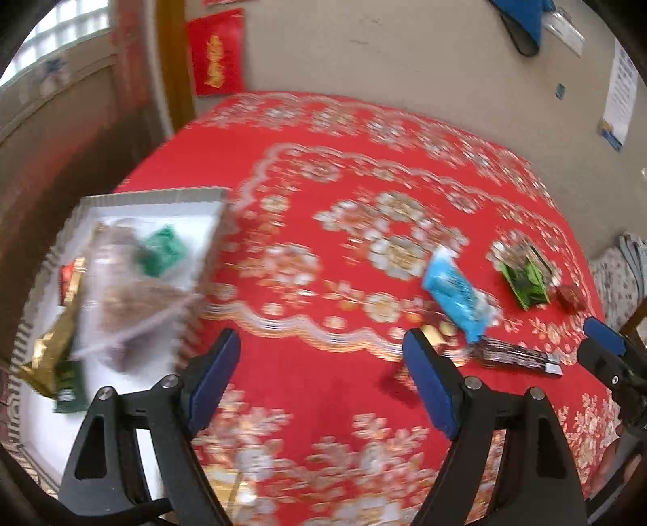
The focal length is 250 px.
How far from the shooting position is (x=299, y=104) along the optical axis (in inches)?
17.82

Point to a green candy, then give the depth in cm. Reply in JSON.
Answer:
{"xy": [161, 251], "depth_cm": 18.9}

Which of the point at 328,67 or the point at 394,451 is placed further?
the point at 328,67

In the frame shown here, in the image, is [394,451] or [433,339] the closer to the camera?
[394,451]

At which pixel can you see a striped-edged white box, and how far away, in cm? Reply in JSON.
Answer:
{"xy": [134, 204], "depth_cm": 21.6}

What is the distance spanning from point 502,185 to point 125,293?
1.776 ft

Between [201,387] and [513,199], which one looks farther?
[513,199]

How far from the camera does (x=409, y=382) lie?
165 millimetres

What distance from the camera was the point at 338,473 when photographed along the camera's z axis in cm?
12.5

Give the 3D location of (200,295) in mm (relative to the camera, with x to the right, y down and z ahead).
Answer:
(-89, 21, 170)

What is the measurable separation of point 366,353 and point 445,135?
50.1 cm

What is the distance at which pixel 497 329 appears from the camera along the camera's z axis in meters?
0.194

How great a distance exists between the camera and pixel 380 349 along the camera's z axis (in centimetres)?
18.0

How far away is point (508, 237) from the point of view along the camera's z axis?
0.273m

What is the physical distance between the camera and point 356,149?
1.130ft

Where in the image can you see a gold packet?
(53, 348)

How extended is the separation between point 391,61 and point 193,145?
1.547 ft

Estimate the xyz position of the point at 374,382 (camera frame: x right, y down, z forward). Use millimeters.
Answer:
(39, 84, 165)

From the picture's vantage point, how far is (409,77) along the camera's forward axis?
0.437 m

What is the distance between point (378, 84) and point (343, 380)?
61.7 centimetres
